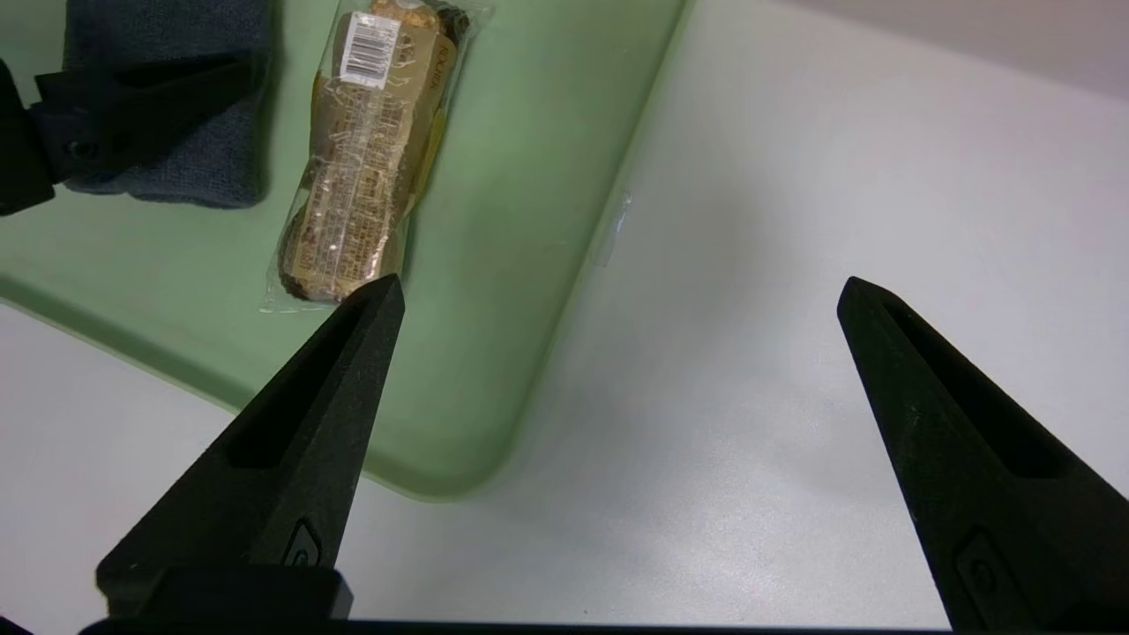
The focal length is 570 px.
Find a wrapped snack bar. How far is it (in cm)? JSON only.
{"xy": [362, 167], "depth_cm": 20.3}
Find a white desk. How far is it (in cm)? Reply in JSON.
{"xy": [837, 177], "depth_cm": 21.1}
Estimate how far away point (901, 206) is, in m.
0.208
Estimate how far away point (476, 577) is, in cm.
22.8
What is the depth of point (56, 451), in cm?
25.7
